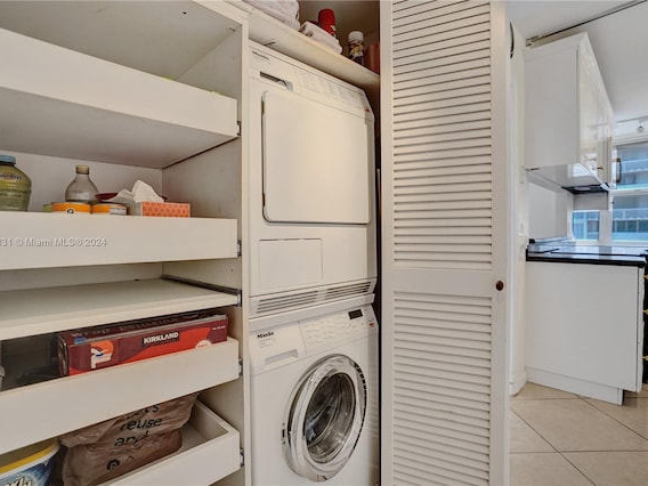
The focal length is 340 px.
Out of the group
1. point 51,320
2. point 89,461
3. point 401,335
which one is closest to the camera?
point 51,320

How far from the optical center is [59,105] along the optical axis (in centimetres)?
75

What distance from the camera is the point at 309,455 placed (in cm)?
122

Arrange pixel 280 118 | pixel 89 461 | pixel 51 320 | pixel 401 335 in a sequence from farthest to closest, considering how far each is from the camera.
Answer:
pixel 401 335
pixel 280 118
pixel 89 461
pixel 51 320

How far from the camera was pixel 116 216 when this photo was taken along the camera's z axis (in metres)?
0.79

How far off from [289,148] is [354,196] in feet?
1.24

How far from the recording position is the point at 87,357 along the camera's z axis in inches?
29.7

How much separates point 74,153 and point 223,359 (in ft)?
2.75

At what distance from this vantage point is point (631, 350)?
7.08 ft

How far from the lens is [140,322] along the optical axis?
949mm

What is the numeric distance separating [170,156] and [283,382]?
2.90ft

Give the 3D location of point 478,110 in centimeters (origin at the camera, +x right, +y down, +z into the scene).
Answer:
(57, -49, 124)

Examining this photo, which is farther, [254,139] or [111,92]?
[254,139]

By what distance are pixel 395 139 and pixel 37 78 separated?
113cm

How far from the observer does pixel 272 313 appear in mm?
1175

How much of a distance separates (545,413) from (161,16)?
281 centimetres

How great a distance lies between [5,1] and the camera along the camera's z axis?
0.84 meters

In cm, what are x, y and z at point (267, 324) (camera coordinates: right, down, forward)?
(-19, 28, 116)

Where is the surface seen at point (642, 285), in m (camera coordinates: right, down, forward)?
(2.03, 0.27, 2.16)

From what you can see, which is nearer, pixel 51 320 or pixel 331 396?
pixel 51 320

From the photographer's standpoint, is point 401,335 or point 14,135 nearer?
point 14,135

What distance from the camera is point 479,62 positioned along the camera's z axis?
1.23 metres

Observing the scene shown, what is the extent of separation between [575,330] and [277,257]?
2.32 meters
